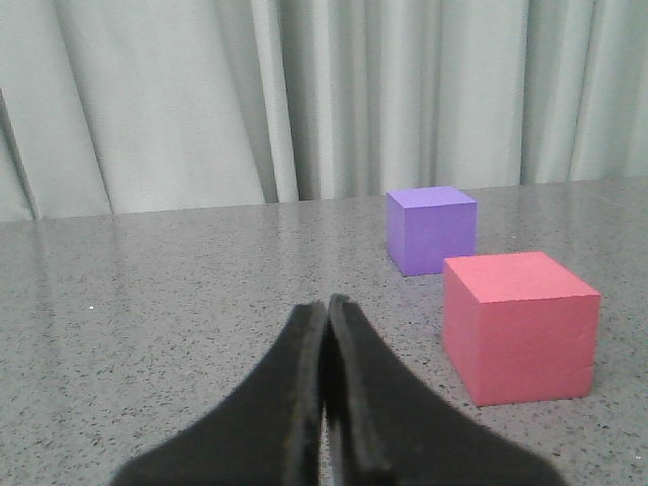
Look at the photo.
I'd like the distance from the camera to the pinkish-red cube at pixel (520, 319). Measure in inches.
9.5
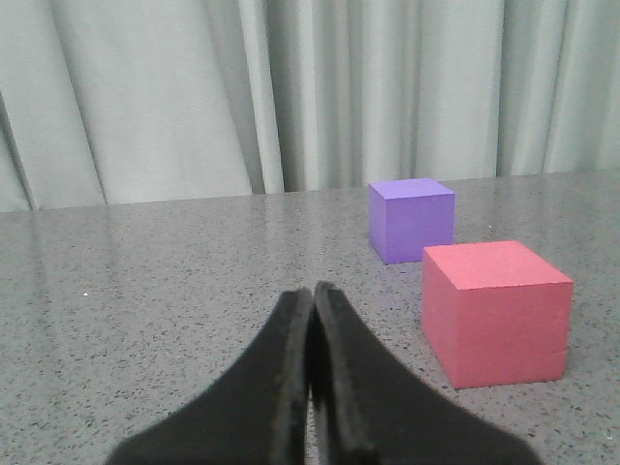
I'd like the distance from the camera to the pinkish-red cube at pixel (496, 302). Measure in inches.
9.5
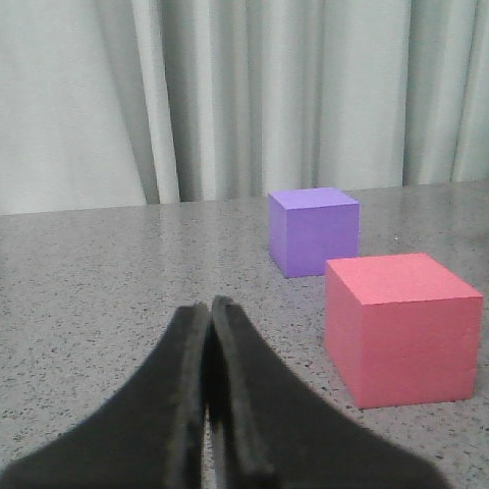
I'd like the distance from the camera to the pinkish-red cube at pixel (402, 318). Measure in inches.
9.5
